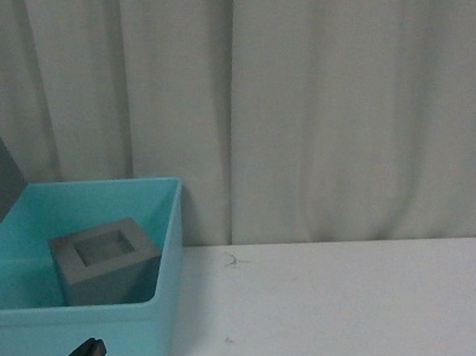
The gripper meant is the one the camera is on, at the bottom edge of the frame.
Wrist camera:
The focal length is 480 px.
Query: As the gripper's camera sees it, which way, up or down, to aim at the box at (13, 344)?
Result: It's down.
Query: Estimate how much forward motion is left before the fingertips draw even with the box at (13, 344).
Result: Still 212 millimetres.
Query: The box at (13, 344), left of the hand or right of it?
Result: The answer is left.
